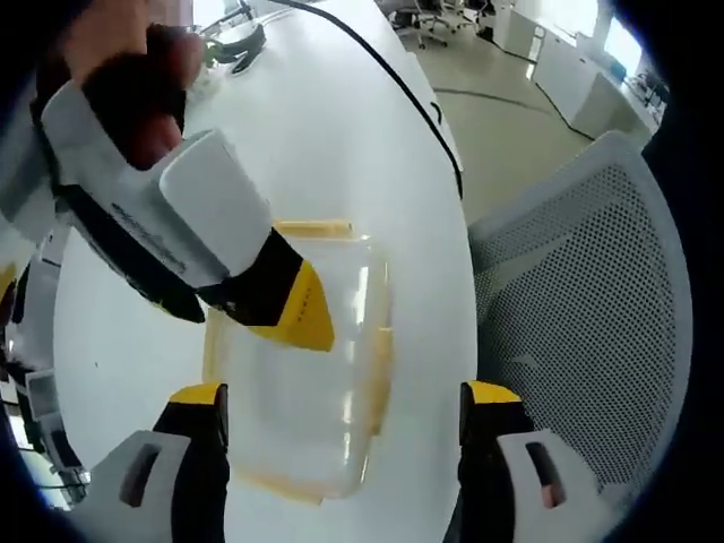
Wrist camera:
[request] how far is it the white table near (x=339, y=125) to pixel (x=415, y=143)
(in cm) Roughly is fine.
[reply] That's roughly 10 cm.
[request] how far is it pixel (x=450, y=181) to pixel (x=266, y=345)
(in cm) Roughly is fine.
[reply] That's roughly 24 cm.
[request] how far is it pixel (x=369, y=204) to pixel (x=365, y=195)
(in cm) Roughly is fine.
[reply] That's roughly 1 cm.
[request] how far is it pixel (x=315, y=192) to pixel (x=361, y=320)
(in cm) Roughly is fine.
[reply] That's roughly 14 cm.
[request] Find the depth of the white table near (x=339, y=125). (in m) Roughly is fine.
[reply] I'd say 0.26 m.
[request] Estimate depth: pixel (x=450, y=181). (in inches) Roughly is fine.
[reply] It's 9 in away.
